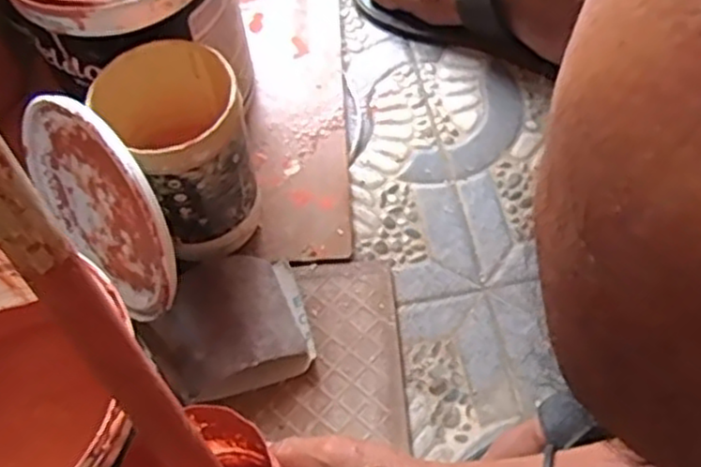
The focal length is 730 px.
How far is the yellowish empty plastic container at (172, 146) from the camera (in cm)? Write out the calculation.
Opposite edges: (133, 48), (248, 240)
Actual span ≈ 17.8 cm
Apparent span = √((248 − 133)² + (240 − 48)²) = 224 px
Depth = focal length × actual span / apparent span = 730 × 17.8 / 224 = 58.0 cm
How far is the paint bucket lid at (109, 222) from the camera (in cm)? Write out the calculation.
Opposite edges: (30, 101), (173, 302)
Actual span ≈ 18.8 cm
Apparent span = √((173 − 30)² + (302 − 101)²) = 247 px
Depth = focal length × actual span / apparent span = 730 × 18.8 / 247 = 55.6 cm
